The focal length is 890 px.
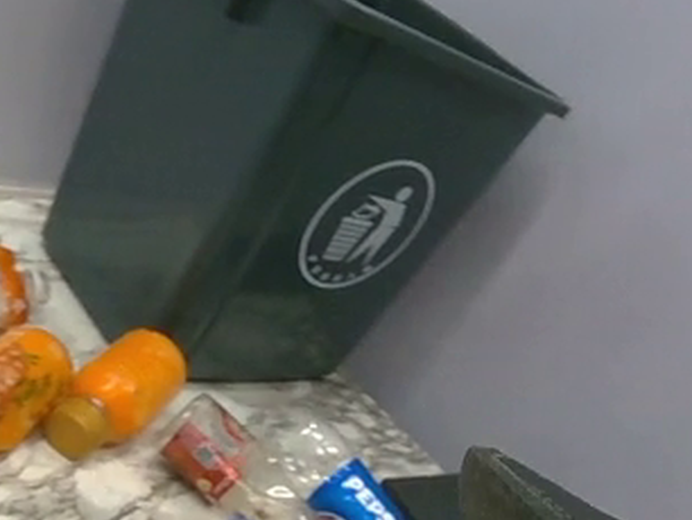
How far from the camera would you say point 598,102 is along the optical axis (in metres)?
0.850

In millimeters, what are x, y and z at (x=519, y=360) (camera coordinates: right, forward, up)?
(165, 879, -99)

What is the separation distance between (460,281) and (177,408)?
1.110ft

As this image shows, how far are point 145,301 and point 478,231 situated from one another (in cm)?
36.1

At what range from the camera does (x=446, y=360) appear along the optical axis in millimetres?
921

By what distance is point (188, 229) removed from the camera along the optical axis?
26.43 inches

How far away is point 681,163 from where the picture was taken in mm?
806

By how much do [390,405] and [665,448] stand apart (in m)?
0.277

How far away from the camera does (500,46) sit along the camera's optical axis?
905 mm

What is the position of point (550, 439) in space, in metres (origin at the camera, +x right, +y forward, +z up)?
(0.193, 0.856, -0.172)

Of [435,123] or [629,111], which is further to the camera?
[629,111]

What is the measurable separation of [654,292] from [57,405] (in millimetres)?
523

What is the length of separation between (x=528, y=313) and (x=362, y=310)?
164 mm

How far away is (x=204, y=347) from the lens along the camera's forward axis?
73.0cm

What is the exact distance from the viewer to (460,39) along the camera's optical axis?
0.872 meters

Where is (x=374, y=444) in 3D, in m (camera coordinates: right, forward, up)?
(0.027, 0.857, -0.179)

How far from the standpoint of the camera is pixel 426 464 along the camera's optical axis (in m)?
0.882

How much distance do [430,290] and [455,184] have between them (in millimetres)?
187

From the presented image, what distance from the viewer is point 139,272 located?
2.335 feet

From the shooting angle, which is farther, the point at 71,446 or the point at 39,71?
the point at 39,71

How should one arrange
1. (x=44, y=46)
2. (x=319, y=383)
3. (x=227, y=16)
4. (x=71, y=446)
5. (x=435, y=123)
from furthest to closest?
1. (x=319, y=383)
2. (x=44, y=46)
3. (x=435, y=123)
4. (x=227, y=16)
5. (x=71, y=446)

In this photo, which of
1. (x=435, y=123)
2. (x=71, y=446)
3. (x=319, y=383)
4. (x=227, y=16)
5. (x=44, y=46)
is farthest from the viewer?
(x=319, y=383)
